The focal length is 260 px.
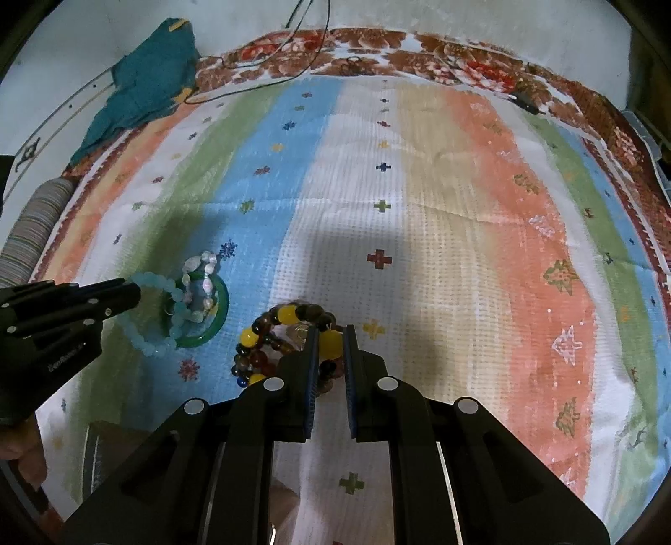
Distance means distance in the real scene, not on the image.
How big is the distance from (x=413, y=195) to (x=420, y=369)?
165 mm

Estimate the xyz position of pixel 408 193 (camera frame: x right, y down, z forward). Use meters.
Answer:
(0.074, -0.081, 0.242)

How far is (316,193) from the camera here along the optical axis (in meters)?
0.25

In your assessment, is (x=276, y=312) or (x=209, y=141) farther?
(x=209, y=141)

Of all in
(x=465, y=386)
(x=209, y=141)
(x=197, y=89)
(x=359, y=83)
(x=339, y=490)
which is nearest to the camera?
(x=339, y=490)

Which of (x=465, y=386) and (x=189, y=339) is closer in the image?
(x=465, y=386)

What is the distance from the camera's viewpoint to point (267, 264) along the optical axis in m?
0.22

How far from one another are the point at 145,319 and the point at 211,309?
0.08 meters

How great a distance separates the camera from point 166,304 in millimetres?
206

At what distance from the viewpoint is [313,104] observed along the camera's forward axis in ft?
1.21

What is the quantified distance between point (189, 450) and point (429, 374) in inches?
6.18

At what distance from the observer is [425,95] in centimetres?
37.9

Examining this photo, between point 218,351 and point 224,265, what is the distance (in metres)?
0.08

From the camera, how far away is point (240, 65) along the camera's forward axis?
0.54 m

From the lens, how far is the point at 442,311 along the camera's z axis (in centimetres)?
18.4

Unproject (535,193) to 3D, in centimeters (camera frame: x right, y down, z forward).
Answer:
(25.2, -10.2, 24.0)

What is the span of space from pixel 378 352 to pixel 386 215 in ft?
0.41

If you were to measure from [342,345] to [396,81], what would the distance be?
21.33 inches

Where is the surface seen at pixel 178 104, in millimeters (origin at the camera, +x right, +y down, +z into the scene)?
(-421, -456, 484)

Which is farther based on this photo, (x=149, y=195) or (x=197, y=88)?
(x=197, y=88)

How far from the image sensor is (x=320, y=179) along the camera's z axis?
0.26 m

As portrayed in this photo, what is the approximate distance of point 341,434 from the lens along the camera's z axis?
0.484ft

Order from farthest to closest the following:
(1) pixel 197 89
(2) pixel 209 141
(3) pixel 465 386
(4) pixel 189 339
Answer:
(1) pixel 197 89 → (2) pixel 209 141 → (4) pixel 189 339 → (3) pixel 465 386
